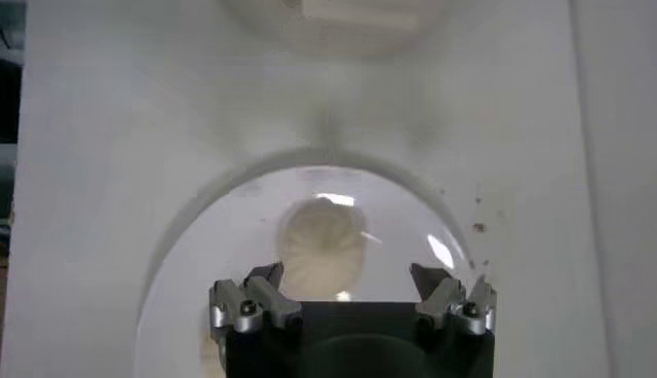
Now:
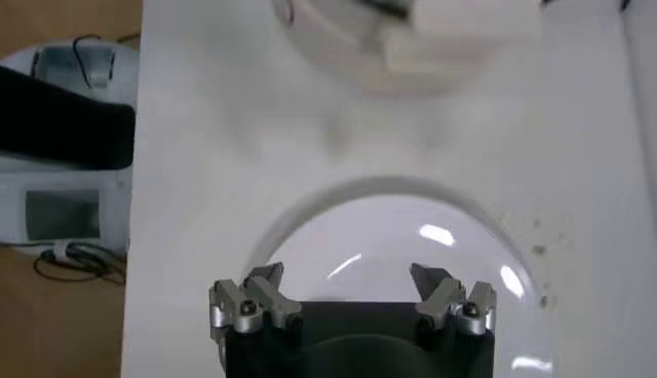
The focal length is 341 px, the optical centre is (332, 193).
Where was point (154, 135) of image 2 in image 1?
[45, 92]
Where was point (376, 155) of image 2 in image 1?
[308, 124]
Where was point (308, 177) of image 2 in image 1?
[231, 146]
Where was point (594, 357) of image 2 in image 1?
[528, 335]
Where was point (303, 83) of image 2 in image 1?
[227, 41]
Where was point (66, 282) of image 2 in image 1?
out of view
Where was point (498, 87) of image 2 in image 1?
[441, 56]
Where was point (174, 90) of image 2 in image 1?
[70, 41]
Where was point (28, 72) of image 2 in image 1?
out of view
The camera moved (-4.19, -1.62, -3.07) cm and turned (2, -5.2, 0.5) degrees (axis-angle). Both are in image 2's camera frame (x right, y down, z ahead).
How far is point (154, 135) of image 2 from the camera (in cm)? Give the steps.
In image 1: (45, 92)
Lens distortion: small
Without the rotation = (45, 92) rotated by (-2, 5.2, -0.5) degrees = (96, 113)
Shift in x = 96 - 154 = -58 px
Pixels from centre = 96 - 332 = -236 px
Depth = (focal length * move right - pixels from centre * move ahead) / shift = (341 * (-4.19) - (-236) * (-3.07)) / (-58) = (-1428.79 - 724.52) / (-58) = -2153.31 / (-58) = 37.1 cm
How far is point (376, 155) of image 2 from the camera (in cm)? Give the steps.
In image 1: (308, 124)
Lens distortion: small
Without the rotation = (308, 124) rotated by (-2, 5.2, -0.5) degrees = (339, 137)
Shift in x = 339 - 376 = -37 px
Pixels from centre = 339 - 332 = 7 px
Depth = (focal length * move right - pixels from centre * move ahead) / shift = (341 * (-4.19) - 7 * (-3.07)) / (-37) = (-1428.79 - (-21.49)) / (-37) = -1407.3 / (-37) = 38.0 cm
